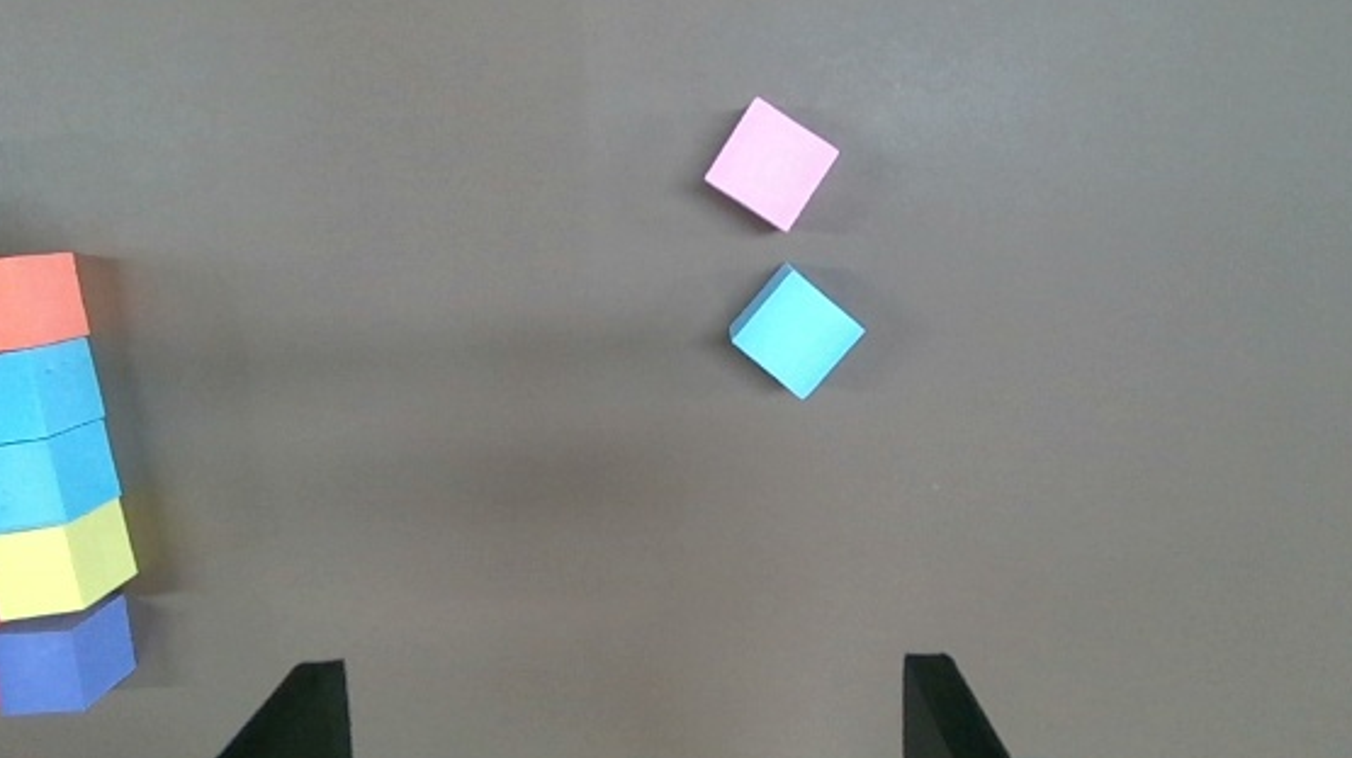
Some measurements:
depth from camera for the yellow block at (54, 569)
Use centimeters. 62.6 centimeters
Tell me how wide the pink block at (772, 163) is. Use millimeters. 60 millimeters
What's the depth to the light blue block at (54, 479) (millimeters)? 618 millimeters
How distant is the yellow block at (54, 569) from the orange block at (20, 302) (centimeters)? 18.1 centimeters
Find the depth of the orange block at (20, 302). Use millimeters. 604 millimeters
